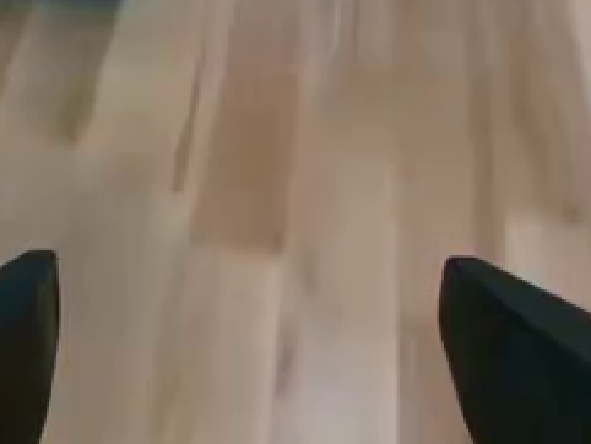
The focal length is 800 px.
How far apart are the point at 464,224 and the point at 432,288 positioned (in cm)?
3.4

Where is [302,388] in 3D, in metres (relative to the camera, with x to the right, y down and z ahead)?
(0.001, 0.059, 0.293)

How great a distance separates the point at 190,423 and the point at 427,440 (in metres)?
0.082

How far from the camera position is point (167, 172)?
33.6 cm

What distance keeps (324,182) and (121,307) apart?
0.101m

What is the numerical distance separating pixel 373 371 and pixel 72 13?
0.225 metres

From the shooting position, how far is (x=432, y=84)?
377 mm

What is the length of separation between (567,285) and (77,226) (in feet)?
0.641

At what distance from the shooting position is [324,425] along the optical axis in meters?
0.287

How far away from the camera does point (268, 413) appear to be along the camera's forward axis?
0.287m

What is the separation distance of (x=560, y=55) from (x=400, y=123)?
0.094m

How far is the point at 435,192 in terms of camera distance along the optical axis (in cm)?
34.5

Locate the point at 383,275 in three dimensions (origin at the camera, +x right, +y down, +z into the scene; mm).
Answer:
(33, 20, 321)

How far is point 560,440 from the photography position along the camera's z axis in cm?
8.6

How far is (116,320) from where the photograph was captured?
0.298 meters

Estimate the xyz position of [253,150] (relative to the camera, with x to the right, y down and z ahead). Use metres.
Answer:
(-0.019, -0.031, 0.347)

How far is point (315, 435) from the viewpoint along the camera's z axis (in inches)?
11.21

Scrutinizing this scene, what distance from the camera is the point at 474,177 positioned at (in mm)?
351
